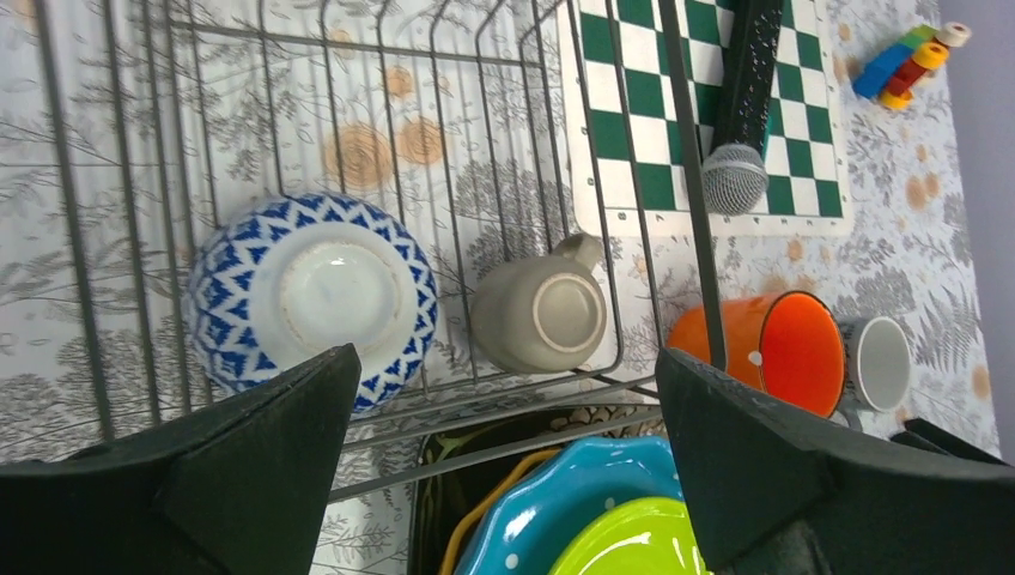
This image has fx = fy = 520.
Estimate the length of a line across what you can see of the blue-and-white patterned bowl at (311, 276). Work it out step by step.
Real size ≈ 10.7 cm
Edge pixels: (191, 276), (436, 318)
Size in the image = √((436 - 191)² + (318 - 276)²) = 249 px
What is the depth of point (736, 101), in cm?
40.2
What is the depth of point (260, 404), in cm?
9.8
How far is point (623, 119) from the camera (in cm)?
38.8
